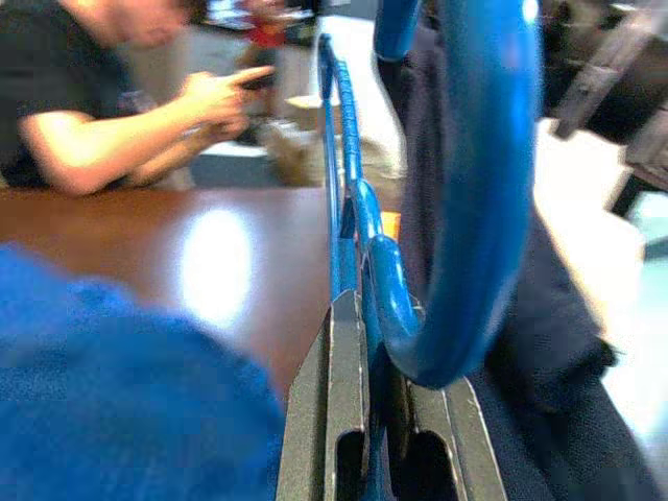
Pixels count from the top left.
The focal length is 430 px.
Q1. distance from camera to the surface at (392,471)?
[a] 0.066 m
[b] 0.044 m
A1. [a]

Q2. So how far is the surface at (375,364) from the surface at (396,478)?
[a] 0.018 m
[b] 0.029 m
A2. [a]

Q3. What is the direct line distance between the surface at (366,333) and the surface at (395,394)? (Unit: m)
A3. 0.013 m.

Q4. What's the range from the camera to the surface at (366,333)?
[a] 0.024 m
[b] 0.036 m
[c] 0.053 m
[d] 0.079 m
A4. [d]

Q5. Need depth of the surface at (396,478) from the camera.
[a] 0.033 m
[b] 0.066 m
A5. [b]

